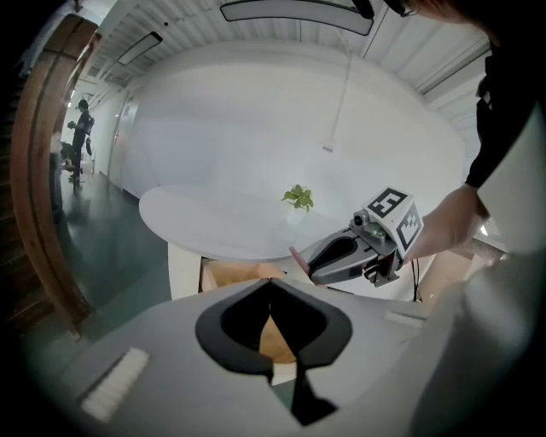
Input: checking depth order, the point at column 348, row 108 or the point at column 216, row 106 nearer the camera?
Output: The point at column 348, row 108
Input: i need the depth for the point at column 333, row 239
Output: About 21.9 cm
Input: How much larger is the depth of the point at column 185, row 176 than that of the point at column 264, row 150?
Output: About 16.7 cm
